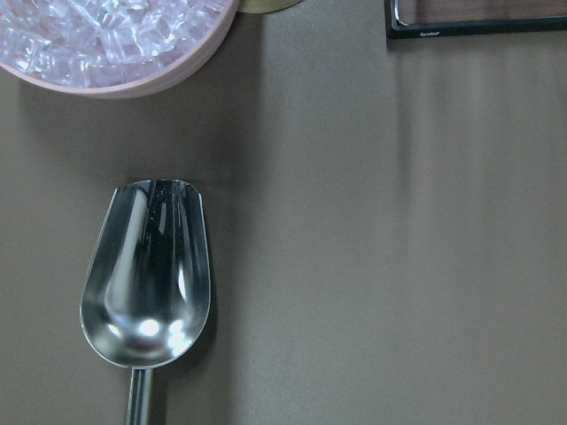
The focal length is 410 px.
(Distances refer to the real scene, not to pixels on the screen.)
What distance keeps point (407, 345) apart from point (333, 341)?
0.205 ft

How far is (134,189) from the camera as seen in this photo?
1.099 feet

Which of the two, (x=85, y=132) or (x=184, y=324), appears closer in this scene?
(x=184, y=324)

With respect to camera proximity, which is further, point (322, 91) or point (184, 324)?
point (322, 91)

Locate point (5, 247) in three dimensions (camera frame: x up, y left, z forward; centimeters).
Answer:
(-3.1, 23.9, 35.0)

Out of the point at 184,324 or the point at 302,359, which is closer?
the point at 184,324

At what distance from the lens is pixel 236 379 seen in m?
0.347

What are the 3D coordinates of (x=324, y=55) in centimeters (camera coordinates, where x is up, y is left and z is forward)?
(13.5, -3.5, 35.4)

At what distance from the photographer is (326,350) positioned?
34.7 cm

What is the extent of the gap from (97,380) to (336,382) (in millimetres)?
202

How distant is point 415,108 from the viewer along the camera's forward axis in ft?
1.157

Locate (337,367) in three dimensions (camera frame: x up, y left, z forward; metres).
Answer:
(-0.133, -0.044, 0.347)

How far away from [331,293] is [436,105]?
0.606 ft

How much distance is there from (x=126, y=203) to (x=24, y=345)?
15.4cm

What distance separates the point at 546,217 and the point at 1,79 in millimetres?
487

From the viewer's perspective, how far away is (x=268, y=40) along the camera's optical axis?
35.5 centimetres

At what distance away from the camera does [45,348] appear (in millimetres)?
348

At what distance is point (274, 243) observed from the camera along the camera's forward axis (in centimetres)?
35.0

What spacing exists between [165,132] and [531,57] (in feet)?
1.060

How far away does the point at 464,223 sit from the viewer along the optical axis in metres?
0.350

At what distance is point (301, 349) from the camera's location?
34.7 cm
